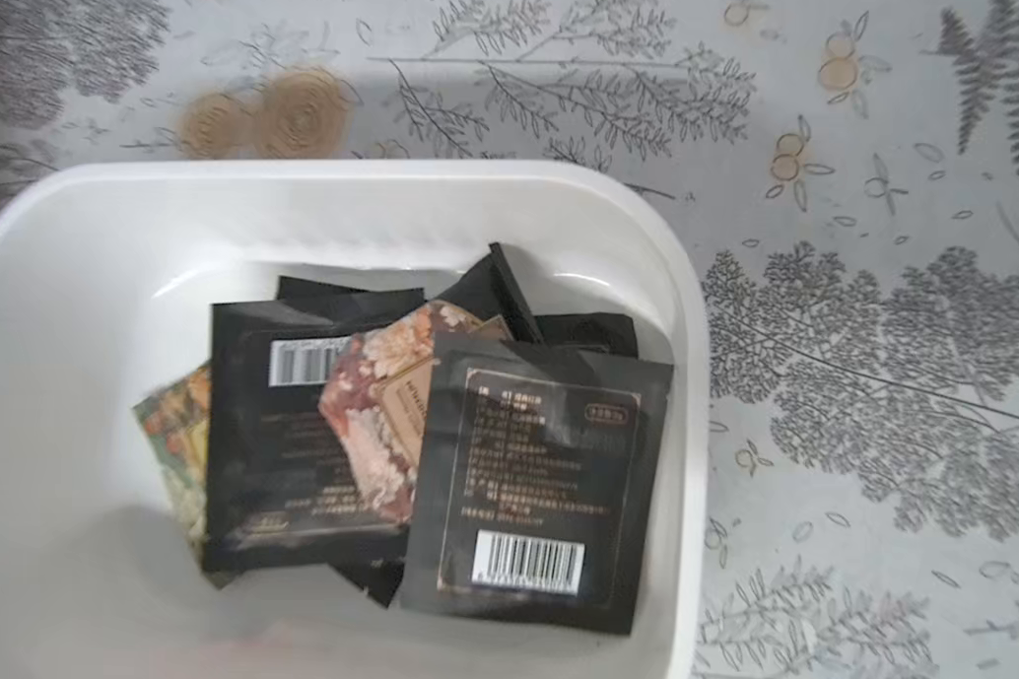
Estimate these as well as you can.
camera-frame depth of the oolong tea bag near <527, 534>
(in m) 0.217 m.
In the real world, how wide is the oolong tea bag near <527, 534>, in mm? 77 mm.
